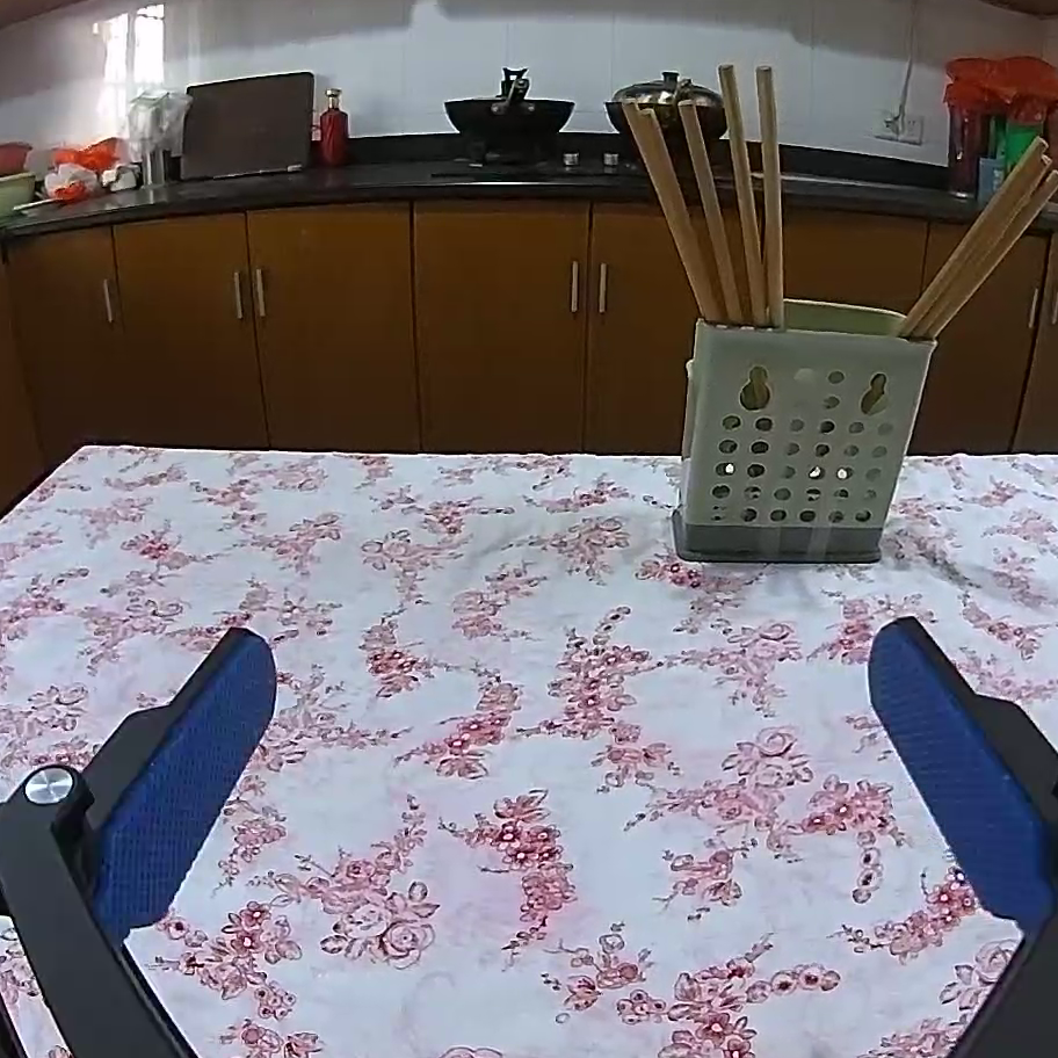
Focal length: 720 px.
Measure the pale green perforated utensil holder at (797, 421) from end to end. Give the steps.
Physical size ≈ 15.5 cm
Edges: (789, 562), (817, 302)
Apparent size = √((817 - 789)² + (562 - 302)²) = 262 px
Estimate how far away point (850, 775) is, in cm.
25.6
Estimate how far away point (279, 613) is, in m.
0.346
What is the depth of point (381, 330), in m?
1.527
